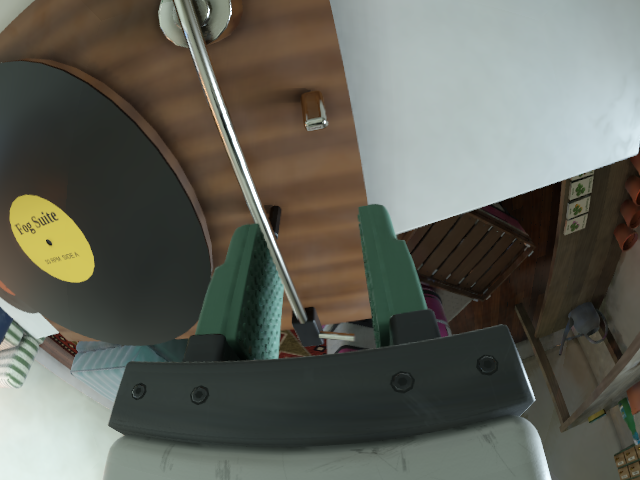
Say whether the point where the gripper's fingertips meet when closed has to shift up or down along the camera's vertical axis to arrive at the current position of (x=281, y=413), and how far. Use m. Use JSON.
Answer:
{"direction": "down", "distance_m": 0.029}

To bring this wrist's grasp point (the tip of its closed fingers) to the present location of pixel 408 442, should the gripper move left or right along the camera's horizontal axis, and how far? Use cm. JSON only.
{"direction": "right", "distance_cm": 1.7}

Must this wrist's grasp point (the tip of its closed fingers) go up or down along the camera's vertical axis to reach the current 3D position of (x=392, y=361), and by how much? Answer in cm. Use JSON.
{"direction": "down", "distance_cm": 2.0}

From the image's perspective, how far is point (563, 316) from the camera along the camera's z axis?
1.417m

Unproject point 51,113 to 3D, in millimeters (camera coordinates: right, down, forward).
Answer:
(-163, -77, 139)

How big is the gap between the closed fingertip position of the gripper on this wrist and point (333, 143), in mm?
80

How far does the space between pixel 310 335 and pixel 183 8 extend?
0.225 metres

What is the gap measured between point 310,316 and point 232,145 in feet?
0.457

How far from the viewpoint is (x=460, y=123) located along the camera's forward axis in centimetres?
23.2

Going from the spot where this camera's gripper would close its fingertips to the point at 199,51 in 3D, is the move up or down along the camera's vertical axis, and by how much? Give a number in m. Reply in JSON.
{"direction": "up", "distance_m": 0.083}

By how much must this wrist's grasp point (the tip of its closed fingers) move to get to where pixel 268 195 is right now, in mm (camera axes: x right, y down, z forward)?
(-32, -33, 74)

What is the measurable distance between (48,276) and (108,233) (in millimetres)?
117

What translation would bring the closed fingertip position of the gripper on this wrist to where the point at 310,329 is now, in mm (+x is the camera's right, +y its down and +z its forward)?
(-6, 63, 105)

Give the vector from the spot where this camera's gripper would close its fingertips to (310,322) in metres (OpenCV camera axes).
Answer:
(-0.006, 0.056, 0.100)

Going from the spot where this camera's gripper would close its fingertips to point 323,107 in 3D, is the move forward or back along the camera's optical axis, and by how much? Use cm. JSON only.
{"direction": "forward", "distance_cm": 2.3}

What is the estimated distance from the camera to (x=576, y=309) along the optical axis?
4.460 feet

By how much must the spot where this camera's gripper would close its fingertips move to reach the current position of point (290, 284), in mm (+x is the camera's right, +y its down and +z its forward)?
(-18, 24, 74)

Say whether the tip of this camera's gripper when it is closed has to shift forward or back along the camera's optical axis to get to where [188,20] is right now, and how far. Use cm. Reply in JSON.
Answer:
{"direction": "back", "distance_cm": 2.7}

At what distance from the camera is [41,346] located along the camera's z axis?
7.300 ft

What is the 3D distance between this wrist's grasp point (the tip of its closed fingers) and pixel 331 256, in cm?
11.0
